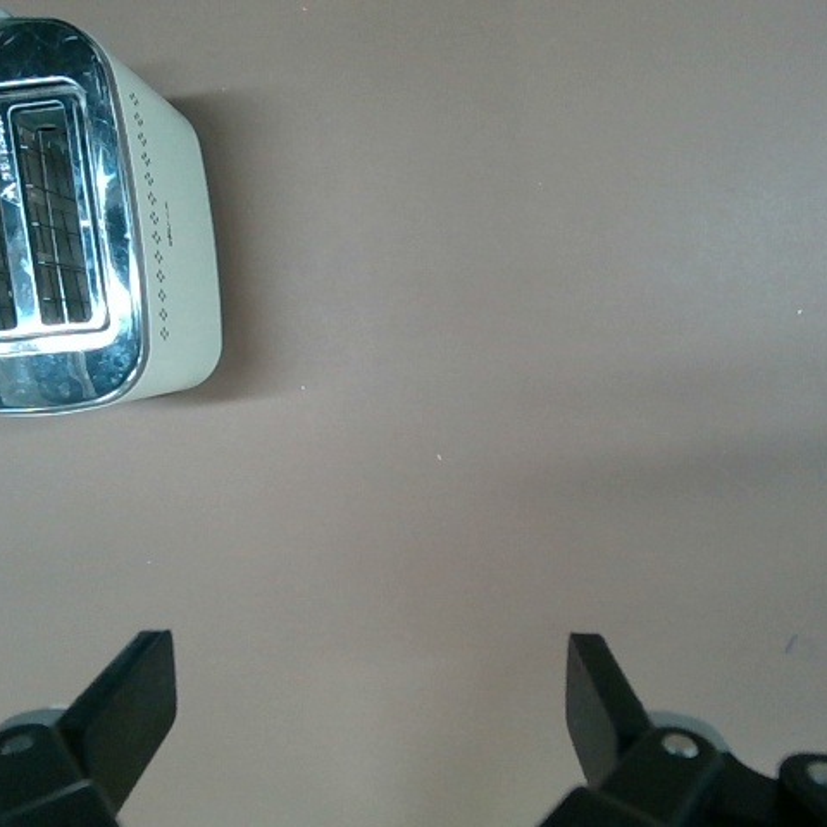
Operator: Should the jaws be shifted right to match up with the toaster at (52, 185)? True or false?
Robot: False.
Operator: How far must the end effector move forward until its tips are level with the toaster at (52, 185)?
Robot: 12.5 in.
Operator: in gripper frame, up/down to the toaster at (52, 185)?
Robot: Up by 7.9 in.
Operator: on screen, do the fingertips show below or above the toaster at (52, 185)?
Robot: Below.
